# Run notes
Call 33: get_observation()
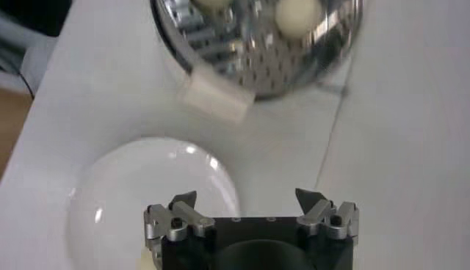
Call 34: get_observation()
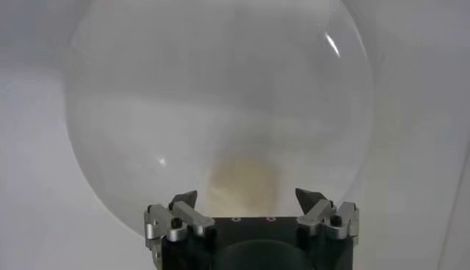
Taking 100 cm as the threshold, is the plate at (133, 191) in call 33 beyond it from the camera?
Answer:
Nope.
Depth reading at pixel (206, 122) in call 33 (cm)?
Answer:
About 49.6 cm.
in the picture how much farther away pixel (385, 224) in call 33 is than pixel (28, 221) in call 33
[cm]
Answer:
About 21.5 cm.
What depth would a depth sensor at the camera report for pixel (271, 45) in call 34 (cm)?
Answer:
About 25.2 cm.
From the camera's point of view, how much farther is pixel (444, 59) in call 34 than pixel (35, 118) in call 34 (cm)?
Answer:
About 4.1 cm.
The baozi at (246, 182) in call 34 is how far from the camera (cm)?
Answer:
About 27.7 cm.
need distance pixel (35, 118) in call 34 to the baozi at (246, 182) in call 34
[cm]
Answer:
About 22.8 cm.
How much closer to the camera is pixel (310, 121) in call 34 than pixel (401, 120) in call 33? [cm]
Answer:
36.9 cm.
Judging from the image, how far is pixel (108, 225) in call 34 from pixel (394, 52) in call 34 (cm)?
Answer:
About 37.8 cm.
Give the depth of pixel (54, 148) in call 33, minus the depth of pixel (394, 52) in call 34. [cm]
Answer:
14.4 cm.
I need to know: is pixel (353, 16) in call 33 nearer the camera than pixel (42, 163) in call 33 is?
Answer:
Yep.
